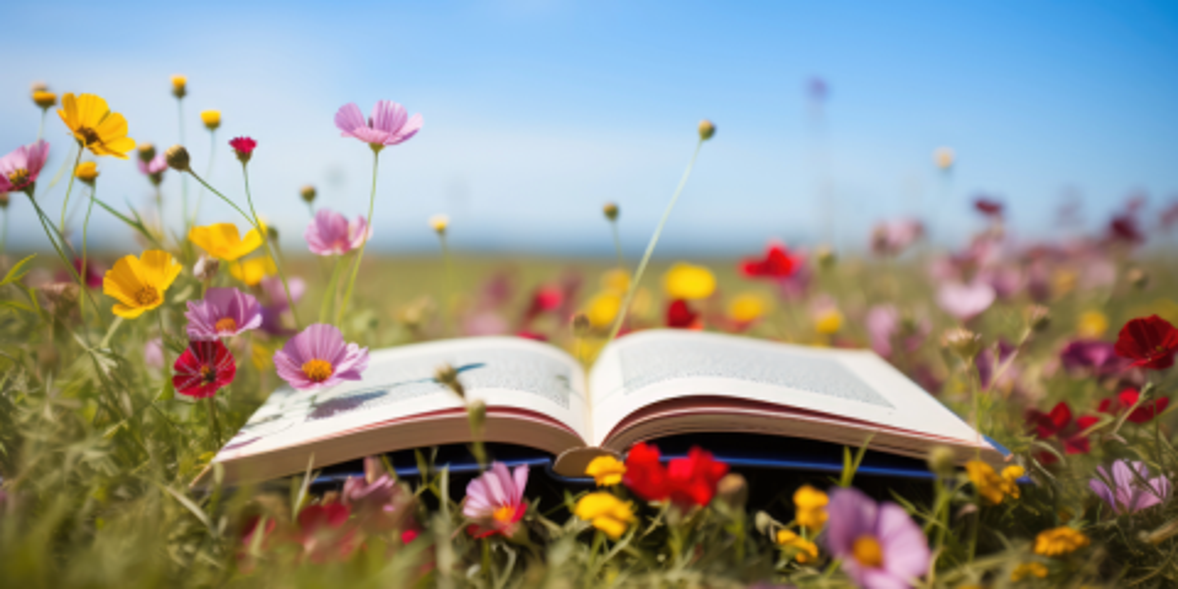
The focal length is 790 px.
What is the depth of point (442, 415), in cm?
29.3
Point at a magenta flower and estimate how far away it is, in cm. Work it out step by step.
Position in the image: (320, 359)
Endpoints: (276, 361), (366, 357)
Size in the image = sqrt((366 - 276)^2 + (361 - 357)^2) = 90 px
Physical size: about 3.7 cm
Depth = focal length * physical size / size in the image = 790 * 3.7 / 90 = 32.5 cm
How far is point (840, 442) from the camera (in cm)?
29.8
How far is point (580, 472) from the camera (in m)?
0.303
